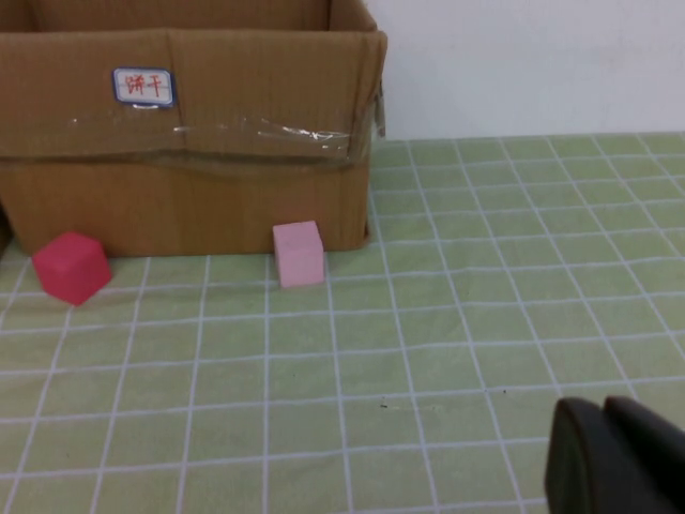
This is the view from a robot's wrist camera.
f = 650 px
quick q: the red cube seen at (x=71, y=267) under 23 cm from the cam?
No
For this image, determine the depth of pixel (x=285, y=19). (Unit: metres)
0.581 m
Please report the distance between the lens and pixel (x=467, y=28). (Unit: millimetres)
643 mm
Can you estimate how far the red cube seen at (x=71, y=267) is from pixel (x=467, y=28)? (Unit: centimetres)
43.1 cm
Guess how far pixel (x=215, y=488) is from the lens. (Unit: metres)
0.391 m
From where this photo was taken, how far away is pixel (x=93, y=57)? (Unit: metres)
0.423 m
